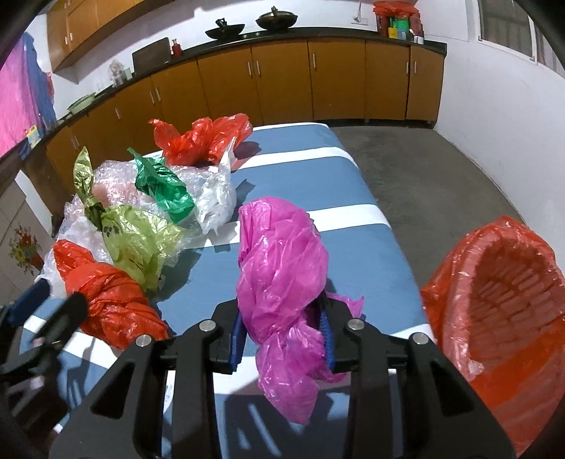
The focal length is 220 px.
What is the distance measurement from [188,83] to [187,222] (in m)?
1.53

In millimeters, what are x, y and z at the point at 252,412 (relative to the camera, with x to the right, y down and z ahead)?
(-19, 115, 100)

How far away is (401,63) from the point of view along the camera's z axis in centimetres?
107.8

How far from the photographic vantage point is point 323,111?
142.4 cm

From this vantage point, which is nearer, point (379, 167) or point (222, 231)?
point (222, 231)

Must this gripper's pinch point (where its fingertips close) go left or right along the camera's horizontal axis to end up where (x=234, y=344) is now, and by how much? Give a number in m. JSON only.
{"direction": "left", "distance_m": 0.018}

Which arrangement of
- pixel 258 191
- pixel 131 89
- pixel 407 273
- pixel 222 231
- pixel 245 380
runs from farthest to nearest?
pixel 131 89
pixel 258 191
pixel 222 231
pixel 407 273
pixel 245 380

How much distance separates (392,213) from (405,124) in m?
1.25

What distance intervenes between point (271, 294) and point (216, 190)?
15.1cm

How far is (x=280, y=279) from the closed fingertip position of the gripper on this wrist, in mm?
53

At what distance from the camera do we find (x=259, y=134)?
1.189 ft

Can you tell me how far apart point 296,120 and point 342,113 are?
35.8 cm

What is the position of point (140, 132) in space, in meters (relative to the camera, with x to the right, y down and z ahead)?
(-1.158, -0.795, 1.366)

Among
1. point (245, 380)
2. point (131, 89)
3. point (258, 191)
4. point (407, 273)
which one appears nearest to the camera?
point (245, 380)

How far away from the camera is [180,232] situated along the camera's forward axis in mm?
170

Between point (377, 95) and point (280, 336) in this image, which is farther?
point (377, 95)

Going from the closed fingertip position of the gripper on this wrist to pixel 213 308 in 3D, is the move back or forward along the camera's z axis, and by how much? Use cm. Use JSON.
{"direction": "forward", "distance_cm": 2.6}

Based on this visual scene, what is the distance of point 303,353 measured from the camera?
7.5 cm

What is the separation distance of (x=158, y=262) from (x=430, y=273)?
846 mm

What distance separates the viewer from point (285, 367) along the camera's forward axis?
7.6cm

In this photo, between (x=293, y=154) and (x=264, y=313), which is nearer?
(x=264, y=313)

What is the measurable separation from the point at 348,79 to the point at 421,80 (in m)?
0.66

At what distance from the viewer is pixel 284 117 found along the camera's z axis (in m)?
1.45

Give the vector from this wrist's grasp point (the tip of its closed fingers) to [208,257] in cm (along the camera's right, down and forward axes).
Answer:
(-6.8, -1.1, 6.1)

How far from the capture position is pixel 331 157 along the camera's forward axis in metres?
0.28

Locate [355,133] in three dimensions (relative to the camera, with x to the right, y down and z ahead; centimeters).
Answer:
(54.3, -72.3, 144.7)

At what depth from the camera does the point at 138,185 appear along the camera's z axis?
0.20 m
